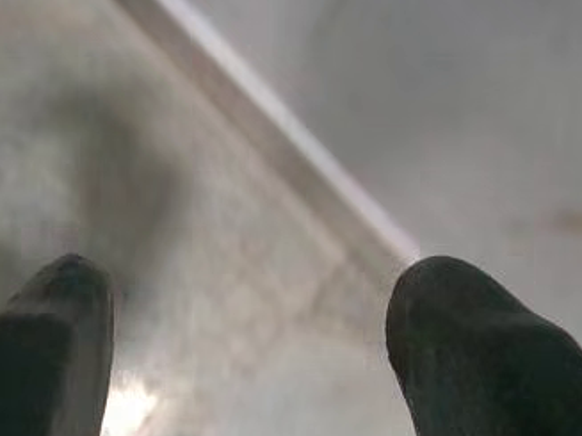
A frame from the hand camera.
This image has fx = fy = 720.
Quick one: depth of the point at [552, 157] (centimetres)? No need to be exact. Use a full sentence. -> Measured from the camera, the point at [552, 157] is 39 centimetres away.
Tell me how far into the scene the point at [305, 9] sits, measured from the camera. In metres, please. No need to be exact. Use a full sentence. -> The point at [305, 9] has a depth from the camera of 0.42 metres.
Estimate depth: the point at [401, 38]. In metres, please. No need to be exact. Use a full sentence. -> The z-distance from the camera to the point at [401, 38] is 0.38 metres.
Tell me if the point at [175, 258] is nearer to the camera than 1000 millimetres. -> yep
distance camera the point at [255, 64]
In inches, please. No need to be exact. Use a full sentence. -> In camera coordinates, the point at [255, 64] has a depth of 21 inches.
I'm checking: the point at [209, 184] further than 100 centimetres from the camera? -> nope
